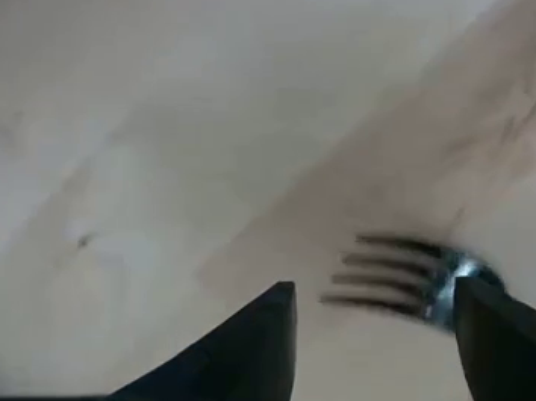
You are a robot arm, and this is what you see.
The fork: still ahead of the fingertips after they advance 0.088 m in the direction they face? no
Is the fork positioned to the left or right of the gripper in this frame? right
